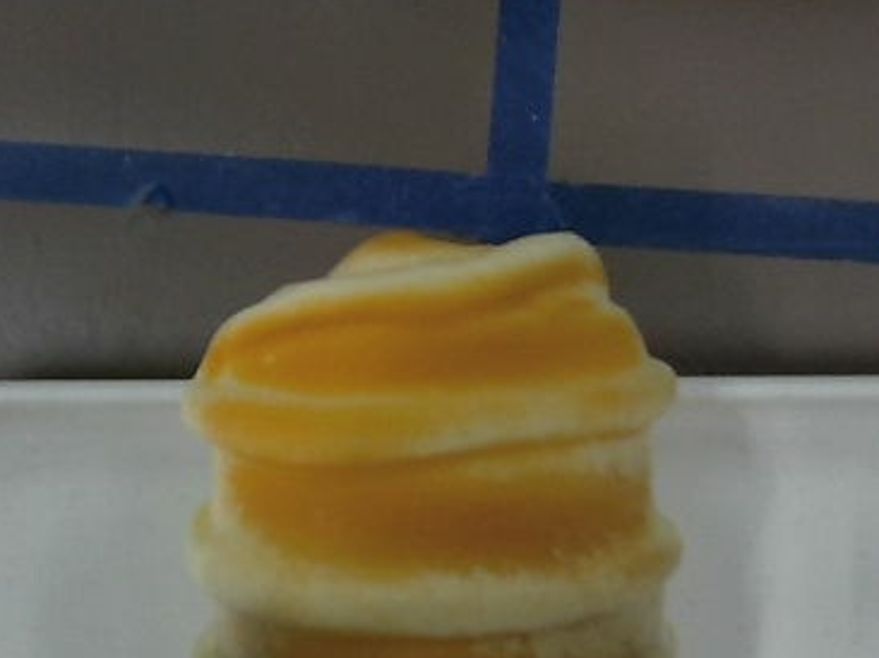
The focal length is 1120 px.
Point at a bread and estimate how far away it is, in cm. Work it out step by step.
Position in the image: (433, 462)
Endpoints: (193, 561), (676, 561)
Size in pixels = 676 - 193 = 483 px
Physical size ≈ 6.3 cm
Distance from the camera = focal length · physical size / size in pixels = 1120 · 6.3 / 483 = 14.6 cm
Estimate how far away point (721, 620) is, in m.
0.184
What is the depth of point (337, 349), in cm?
13.8
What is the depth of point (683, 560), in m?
0.185
